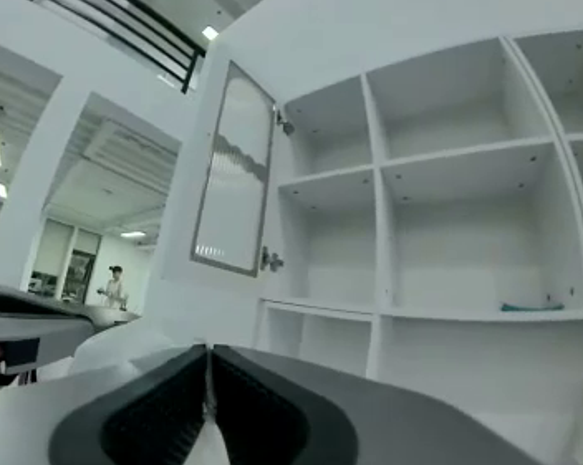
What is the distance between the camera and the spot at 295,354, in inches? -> Looks like 30.1in.
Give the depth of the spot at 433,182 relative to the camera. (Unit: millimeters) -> Estimated at 628mm.
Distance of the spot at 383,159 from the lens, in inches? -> It's roughly 25.3in from the lens.
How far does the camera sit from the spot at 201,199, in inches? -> Roughly 18.9in from the viewpoint.
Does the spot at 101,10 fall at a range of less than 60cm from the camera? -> no
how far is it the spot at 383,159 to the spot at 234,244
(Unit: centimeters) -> Roughly 42.8cm in a straight line.
